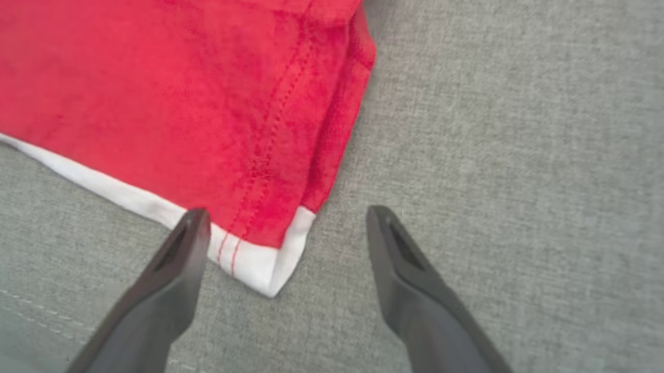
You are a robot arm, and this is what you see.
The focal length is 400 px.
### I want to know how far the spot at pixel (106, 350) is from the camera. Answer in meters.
0.060 m from the camera.

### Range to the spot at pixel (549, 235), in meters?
It's 0.110 m away.

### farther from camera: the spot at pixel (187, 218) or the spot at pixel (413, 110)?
The spot at pixel (413, 110), by depth.

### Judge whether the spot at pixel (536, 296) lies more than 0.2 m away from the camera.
No

